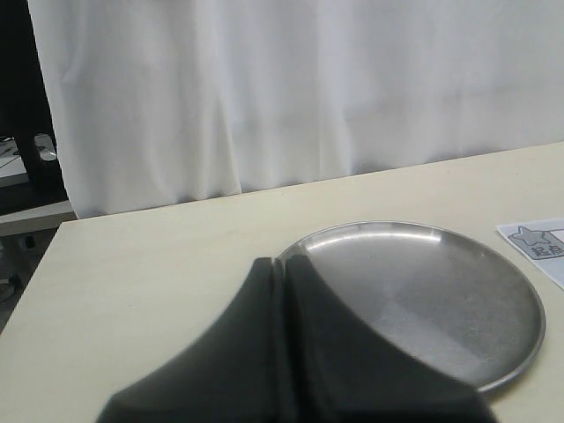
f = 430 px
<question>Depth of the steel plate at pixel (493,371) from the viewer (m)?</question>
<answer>I'd estimate 0.334 m.</answer>
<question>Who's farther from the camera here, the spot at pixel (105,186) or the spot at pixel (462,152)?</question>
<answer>The spot at pixel (462,152) sits farther back.</answer>
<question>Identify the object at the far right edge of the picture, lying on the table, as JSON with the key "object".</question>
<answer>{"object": "white card or sheet with a grey star shape on it"}</answer>
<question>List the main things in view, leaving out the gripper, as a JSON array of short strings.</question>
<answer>["table", "round metal plate", "white curtain", "card with a star shape on it"]</answer>
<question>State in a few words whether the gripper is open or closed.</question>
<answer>Closed, or very nearly so.</answer>
